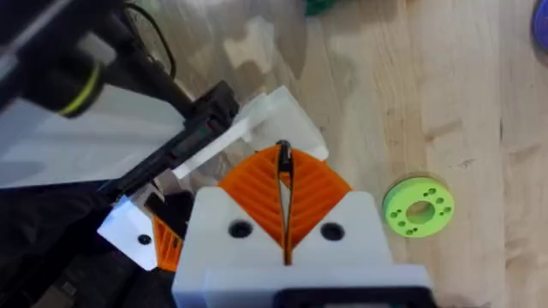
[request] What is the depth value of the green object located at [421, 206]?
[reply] 43.5cm
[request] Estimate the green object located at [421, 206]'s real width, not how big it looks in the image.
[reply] 9.2cm
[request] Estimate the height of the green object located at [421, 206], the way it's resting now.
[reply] 2.2cm
